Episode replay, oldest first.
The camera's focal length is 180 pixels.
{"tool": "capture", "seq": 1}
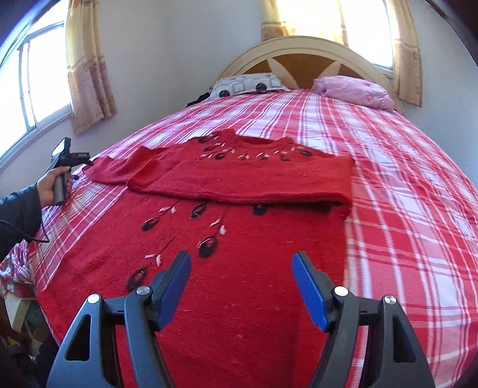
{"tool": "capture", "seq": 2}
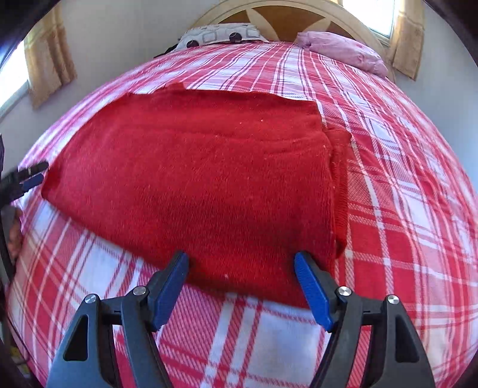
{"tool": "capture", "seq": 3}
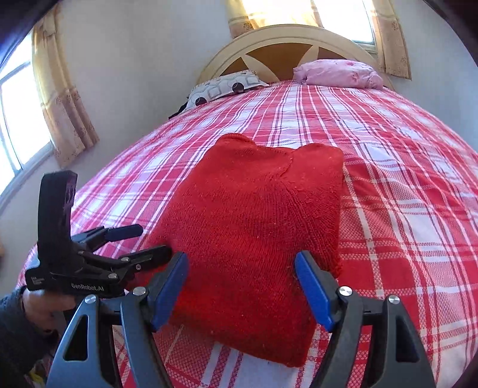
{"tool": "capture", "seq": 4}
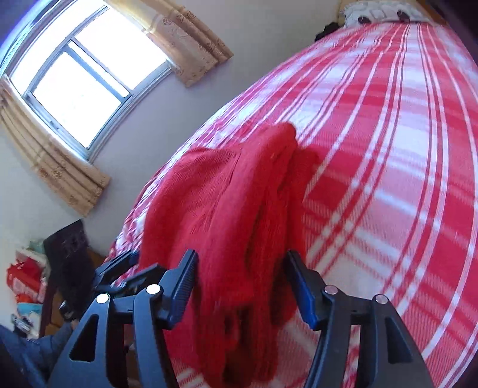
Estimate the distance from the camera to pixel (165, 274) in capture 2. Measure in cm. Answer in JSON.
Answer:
{"answer_cm": 8.3}
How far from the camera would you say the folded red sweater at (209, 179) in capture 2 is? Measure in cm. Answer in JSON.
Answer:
{"answer_cm": 14.0}
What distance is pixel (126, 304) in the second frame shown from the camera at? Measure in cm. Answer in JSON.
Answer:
{"answer_cm": 5.7}
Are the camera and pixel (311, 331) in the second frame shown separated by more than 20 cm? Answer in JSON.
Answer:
{"answer": false}
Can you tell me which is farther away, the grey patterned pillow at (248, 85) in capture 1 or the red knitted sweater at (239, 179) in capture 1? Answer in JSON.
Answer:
{"answer": "grey patterned pillow"}
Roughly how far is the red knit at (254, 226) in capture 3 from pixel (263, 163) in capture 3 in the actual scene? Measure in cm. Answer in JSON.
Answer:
{"answer_cm": 10.0}
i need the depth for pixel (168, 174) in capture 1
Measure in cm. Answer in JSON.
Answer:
{"answer_cm": 32.0}
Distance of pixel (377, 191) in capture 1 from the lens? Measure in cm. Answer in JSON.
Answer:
{"answer_cm": 24.1}
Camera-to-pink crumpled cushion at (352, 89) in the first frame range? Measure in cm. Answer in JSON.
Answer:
{"answer_cm": 86.0}
